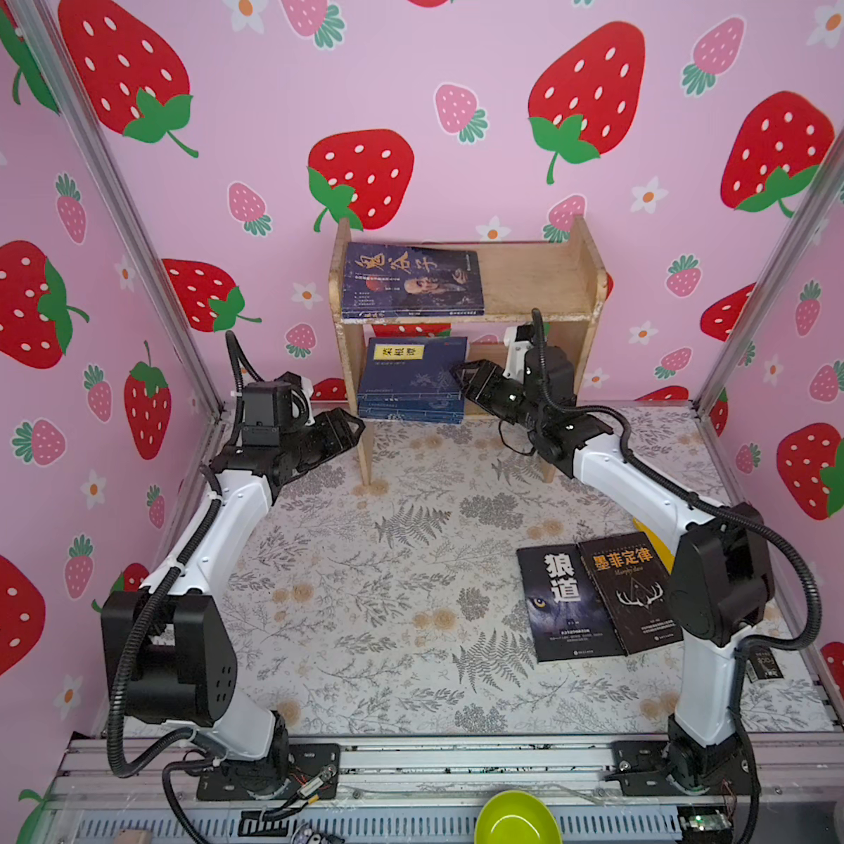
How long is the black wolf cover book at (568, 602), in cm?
20.5
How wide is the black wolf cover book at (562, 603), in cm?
13.4
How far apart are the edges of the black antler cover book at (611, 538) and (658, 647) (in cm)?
20.0
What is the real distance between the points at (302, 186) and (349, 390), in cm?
36.7
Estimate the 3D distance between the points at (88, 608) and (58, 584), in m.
0.08
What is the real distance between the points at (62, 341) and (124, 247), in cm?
25.1
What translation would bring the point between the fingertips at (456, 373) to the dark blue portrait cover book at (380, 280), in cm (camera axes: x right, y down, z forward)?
-12.0, -13.0, -7.7
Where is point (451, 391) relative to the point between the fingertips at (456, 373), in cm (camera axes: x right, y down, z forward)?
-0.8, 3.1, -0.4
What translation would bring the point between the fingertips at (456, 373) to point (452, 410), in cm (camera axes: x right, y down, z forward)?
-0.5, 6.0, 3.0
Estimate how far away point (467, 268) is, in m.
0.81
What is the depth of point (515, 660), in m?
0.86
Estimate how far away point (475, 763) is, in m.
0.77
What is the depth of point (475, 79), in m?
0.78
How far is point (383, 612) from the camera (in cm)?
91.6
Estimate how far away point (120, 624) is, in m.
0.44
